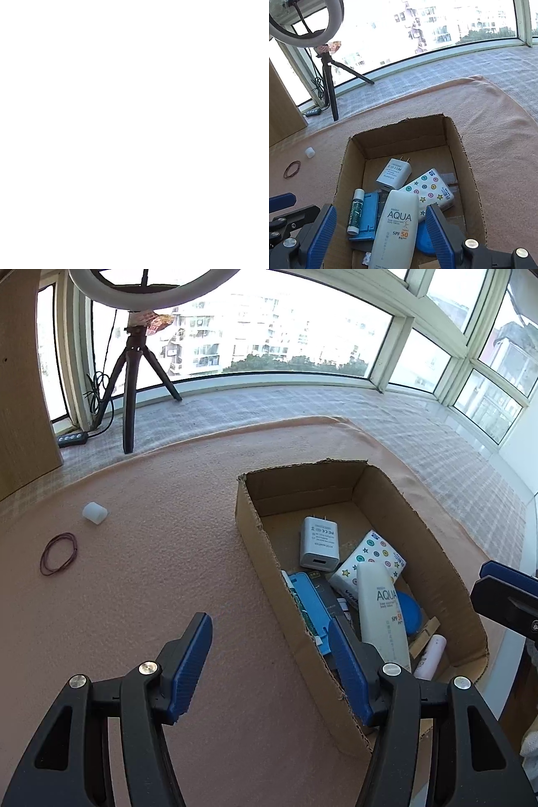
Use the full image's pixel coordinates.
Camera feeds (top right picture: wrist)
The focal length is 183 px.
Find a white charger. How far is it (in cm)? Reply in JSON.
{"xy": [393, 173], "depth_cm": 26.5}
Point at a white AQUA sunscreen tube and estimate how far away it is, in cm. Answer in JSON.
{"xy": [394, 238], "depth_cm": 18.8}
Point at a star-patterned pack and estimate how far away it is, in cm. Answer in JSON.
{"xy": [431, 191], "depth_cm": 22.4}
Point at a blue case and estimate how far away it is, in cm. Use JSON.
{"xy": [367, 215], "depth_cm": 25.2}
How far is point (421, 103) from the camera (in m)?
0.41
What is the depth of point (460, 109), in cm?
34.9
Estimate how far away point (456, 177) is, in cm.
25.3
